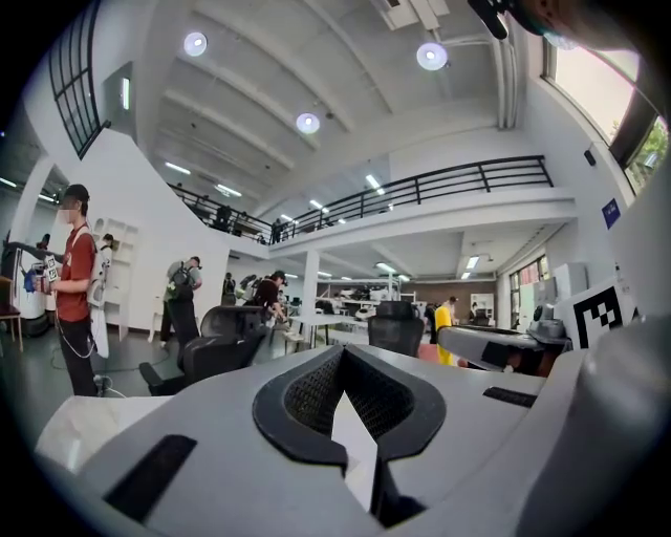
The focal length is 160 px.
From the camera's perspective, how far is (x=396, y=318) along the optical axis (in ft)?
4.361

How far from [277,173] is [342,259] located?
4346 millimetres

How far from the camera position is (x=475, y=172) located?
2027mm

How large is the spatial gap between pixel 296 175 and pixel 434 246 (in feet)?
16.735

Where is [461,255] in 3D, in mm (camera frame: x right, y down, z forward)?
(3257, -306, 3615)

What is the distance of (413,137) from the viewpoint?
2.851 metres

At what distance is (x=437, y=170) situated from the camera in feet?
7.939

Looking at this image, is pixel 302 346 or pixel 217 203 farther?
pixel 217 203

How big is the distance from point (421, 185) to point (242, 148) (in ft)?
18.660

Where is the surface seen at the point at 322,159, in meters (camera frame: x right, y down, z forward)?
(-0.547, -3.422, 4.496)

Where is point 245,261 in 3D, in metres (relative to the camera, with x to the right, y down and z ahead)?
(-3.294, -0.182, 5.110)

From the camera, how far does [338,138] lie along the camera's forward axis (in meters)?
4.198

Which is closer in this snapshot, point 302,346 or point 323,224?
point 302,346

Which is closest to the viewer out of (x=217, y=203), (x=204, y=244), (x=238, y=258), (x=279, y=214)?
(x=204, y=244)

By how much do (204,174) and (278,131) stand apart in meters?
3.680

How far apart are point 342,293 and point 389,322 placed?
1916 millimetres

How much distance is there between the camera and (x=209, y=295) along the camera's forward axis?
264.9cm

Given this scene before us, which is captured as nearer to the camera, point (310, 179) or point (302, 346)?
point (302, 346)

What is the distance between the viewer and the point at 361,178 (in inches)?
222.63

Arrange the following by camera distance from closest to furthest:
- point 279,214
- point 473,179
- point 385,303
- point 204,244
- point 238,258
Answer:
point 385,303, point 473,179, point 204,244, point 238,258, point 279,214

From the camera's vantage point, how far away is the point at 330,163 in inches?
168.35

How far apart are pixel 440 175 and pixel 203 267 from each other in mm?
4922

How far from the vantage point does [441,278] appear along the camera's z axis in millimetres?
5813
